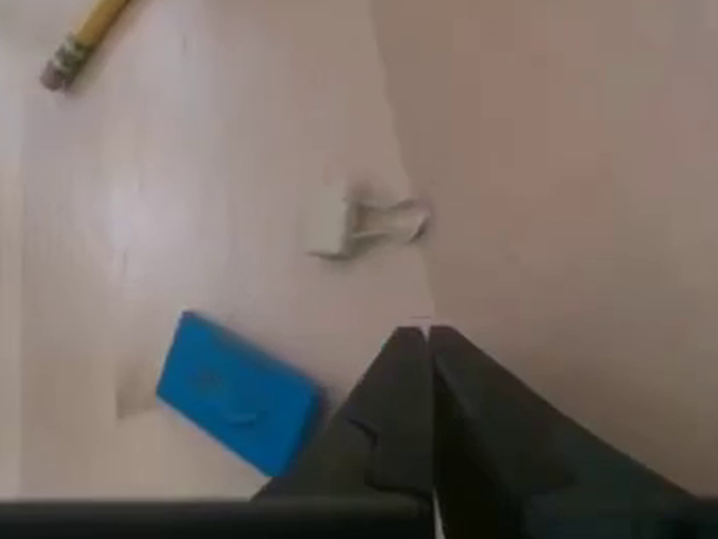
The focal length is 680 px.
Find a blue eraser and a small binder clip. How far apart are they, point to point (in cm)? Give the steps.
Blue eraser: pixel (238, 392), depth ~ 14.1 cm
Small binder clip: pixel (367, 219), depth ~ 13.6 cm
Gap in the image plane ~ 4.4 cm
Depth gap = 14.1 - 13.6 = 0.5 cm
Straight-line distance = sqrt(gap in the image plane**2 + depth gap**2) = sqrt(4.4**2 + 0.5**2) = 4.4 cm
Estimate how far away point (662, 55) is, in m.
0.108
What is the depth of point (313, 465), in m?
0.066
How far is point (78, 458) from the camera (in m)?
0.177
